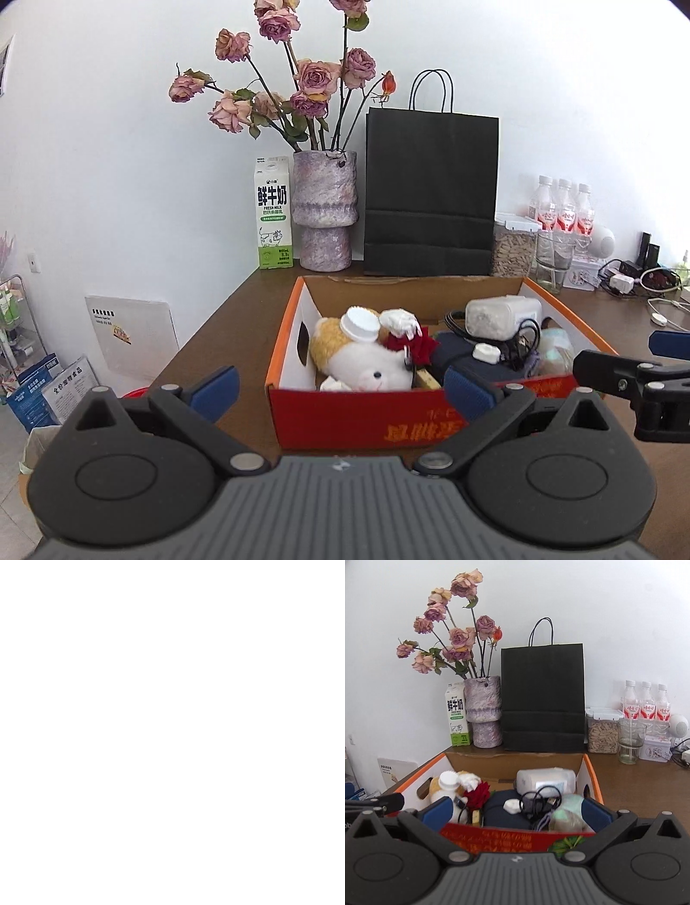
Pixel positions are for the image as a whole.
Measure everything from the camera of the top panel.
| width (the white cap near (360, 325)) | 4.0 cm |
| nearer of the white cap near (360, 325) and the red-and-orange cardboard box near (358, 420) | the red-and-orange cardboard box |
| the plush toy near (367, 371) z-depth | 28.3 cm |
